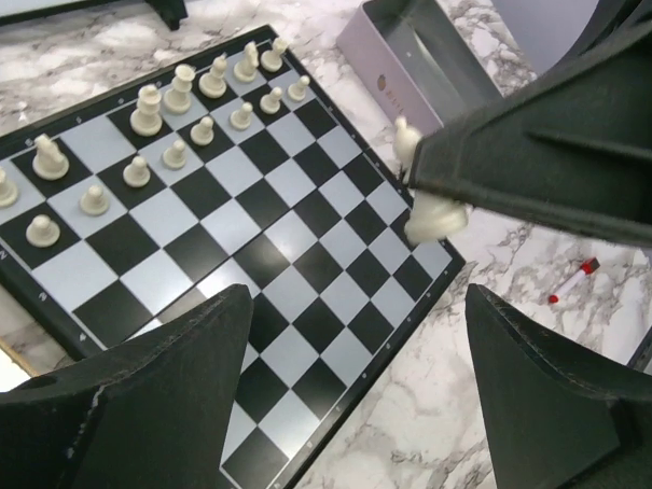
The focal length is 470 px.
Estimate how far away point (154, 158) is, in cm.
32.3
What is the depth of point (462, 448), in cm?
39.7
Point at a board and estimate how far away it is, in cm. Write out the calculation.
Location: (278, 214)
Edge pixels: (84, 103), (367, 390)
Size in the image = sqrt((367 - 84)^2 + (390 - 103)^2) = 403 px
Real size ≈ 28.2 cm
Distance from the camera = focal length * real size / size in the image = 470 * 28.2 / 403 = 32.9 cm
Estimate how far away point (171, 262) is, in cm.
30.7
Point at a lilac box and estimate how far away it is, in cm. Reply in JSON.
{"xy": [430, 52], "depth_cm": 53.8}
